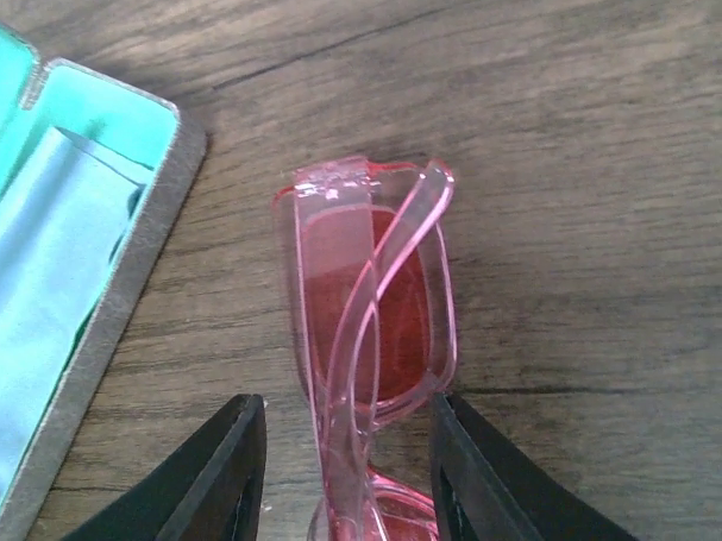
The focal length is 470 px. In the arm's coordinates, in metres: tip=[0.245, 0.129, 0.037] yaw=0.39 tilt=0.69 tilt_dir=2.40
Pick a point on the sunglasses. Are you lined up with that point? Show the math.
Sunglasses: pixel (371, 314)
Spot straight below the gripper: (376, 408)
Error right in the picture ≈ 0.000 m
Error up in the picture ≈ 0.024 m
Picture right, in the arm's axes = (cos(yaw), sin(yaw)) = (cos(0.39), sin(0.39)) = (0.925, 0.380)
Picture up, in the arm's axes = (-sin(yaw), cos(yaw)) = (-0.380, 0.925)
Move = error right × picture right + error up × picture up = 0.000 × (0.925, 0.380) + 0.024 × (-0.380, 0.925) = (-0.009, 0.022) m
Goal = tip + move = (0.245, 0.129) + (-0.009, 0.022) = (0.236, 0.151) m
Distance to move = √((-0.009)² + 0.022²) = 0.024 m
Lined up (within 0.02 m)? 0.024 ≥ 0.02, so no
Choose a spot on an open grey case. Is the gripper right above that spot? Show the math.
Open grey case: pixel (114, 291)
Spot straight below the gripper: (376, 408)
Error right in the picture ≈ -0.077 m
Error up in the picture ≈ 0.031 m
Picture right, in the arm's axes = (cos(yaw), sin(yaw)) = (cos(0.39), sin(0.39)) = (0.925, 0.380)
Picture up, in the arm's axes = (-sin(yaw), cos(yaw)) = (-0.380, 0.925)
Move = error right × picture right + error up × picture up = -0.077 × (0.925, 0.380) + 0.031 × (-0.380, 0.925) = (-0.083, -0.001) m
Goal = tip + move = (0.245, 0.129) + (-0.083, -0.001) = (0.162, 0.128) m
Distance to move = √((-0.083)² + (-0.001)²) = 0.083 m
Lined up (within 0.02 m)? 0.083 ≥ 0.02, so no
